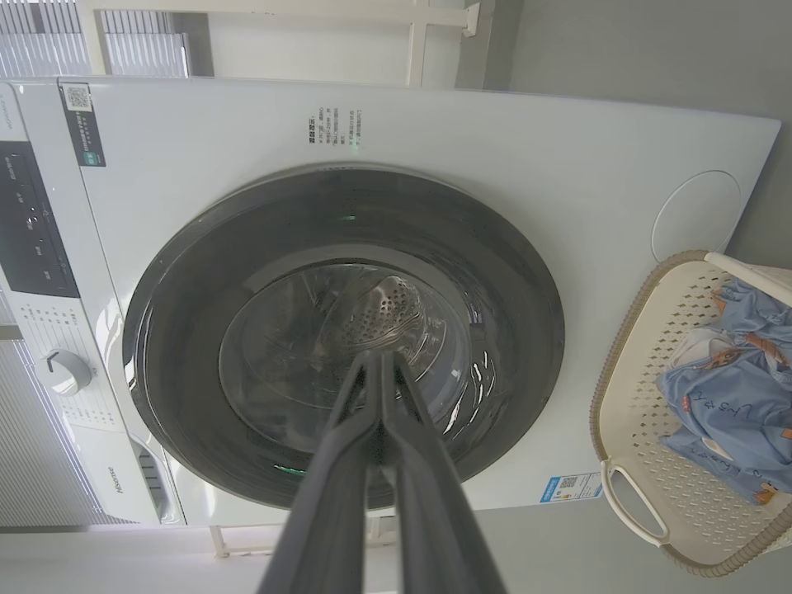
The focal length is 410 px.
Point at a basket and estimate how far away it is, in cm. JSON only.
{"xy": [719, 529], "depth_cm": 42.4}
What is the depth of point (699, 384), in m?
0.41
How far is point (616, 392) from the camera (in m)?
0.52
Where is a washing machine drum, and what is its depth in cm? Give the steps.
Position in the image: (338, 262)
Endpoints: (130, 365), (559, 298)
Size in pixels = √((559 - 130)² + (365 - 298)²) = 434 px
True size ≈ 44.2 cm
Depth = focal length · true size / size in pixels = 410 · 44.2 / 434 = 41.8 cm
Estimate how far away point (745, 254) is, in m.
0.46
